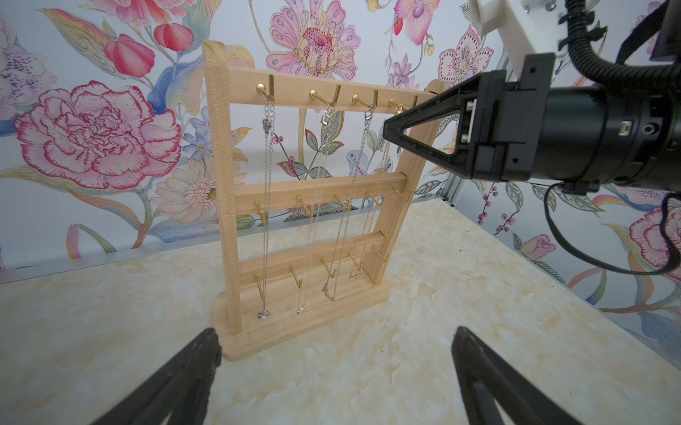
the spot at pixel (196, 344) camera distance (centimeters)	8
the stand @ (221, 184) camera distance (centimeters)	18
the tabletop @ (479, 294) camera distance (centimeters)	41
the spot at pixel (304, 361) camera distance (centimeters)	28
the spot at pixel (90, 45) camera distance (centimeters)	25
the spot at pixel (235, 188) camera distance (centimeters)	21
